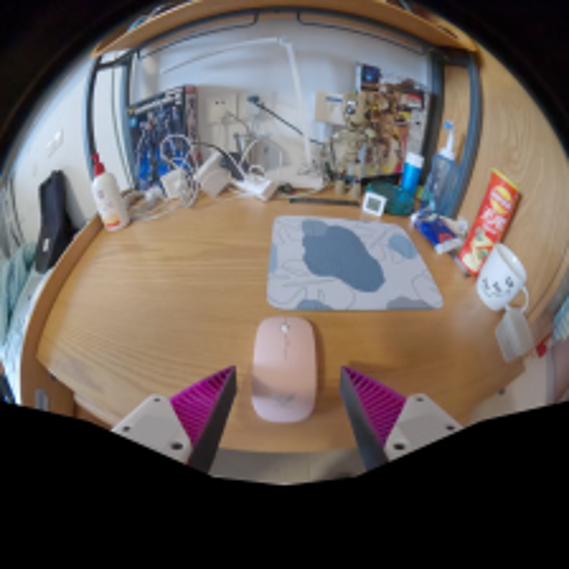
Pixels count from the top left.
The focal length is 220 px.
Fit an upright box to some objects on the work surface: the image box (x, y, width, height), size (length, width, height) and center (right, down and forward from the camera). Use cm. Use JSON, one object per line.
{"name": "pink computer mouse", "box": [251, 318, 67, 104], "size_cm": [10.6, 5.9, 2.3], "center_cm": [0.0, 8.3, 20.7]}

